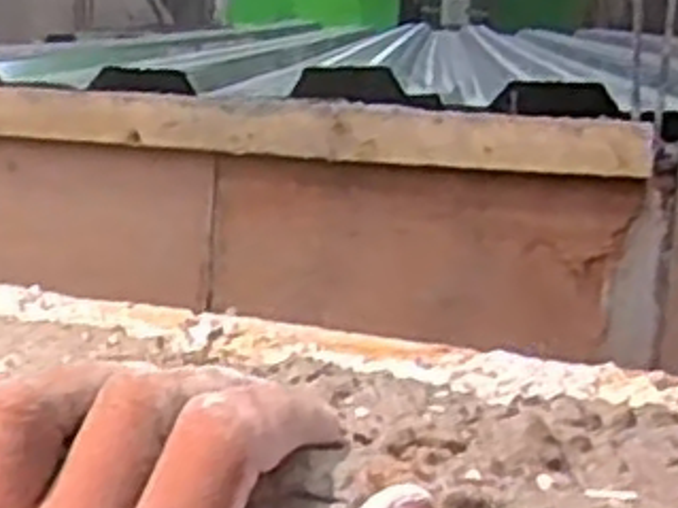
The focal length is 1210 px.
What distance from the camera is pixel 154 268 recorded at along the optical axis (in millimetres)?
1317

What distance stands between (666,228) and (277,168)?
39.3 centimetres

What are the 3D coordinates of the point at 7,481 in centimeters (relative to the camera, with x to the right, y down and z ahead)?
(-7.3, 5.1, 26.4)

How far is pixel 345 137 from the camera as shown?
125.9cm

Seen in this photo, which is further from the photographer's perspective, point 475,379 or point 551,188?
point 551,188

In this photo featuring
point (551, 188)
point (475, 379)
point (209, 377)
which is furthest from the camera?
point (551, 188)

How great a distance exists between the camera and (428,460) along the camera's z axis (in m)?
0.292

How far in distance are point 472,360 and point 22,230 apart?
1002 millimetres

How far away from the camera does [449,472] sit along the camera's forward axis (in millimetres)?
286

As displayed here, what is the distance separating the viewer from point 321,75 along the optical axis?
2009mm

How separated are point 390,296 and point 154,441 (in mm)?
1052

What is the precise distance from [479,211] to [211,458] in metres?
1.030

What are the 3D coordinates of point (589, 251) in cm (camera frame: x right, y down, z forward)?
(24.9, -0.3, 128.2)

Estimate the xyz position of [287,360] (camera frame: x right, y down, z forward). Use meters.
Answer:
(-0.016, 0.033, 0.383)

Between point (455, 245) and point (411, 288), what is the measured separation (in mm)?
67

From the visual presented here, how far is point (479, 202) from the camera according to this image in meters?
1.270

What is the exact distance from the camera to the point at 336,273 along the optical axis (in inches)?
51.81

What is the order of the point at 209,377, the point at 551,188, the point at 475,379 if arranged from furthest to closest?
the point at 551,188 > the point at 475,379 > the point at 209,377

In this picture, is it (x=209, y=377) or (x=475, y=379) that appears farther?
(x=475, y=379)

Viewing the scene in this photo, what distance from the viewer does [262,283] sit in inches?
52.07

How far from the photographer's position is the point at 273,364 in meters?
0.383

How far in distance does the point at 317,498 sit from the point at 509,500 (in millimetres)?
42
